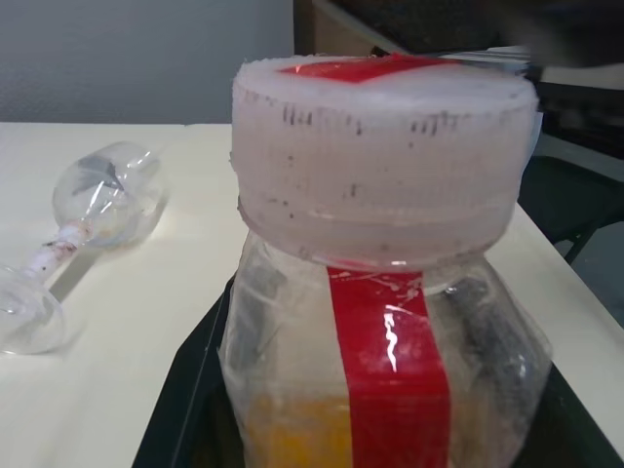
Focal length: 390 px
3D distance between pixel [73, 210] and pixel [91, 384] = 12 centimetres
pixel [125, 216] depth estimate = 28 centimetres
distance from camera to pixel [226, 383] = 6 centimetres
depth at pixel [604, 331] = 24 centimetres
true distance pixel [44, 366] to pixel [193, 332] = 20 centimetres
nearer to lens (pixel [73, 210] / pixel [44, 366]) = pixel [44, 366]
lens-to-pixel [91, 384] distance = 20 centimetres
lens-to-pixel [193, 332] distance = 7 centimetres
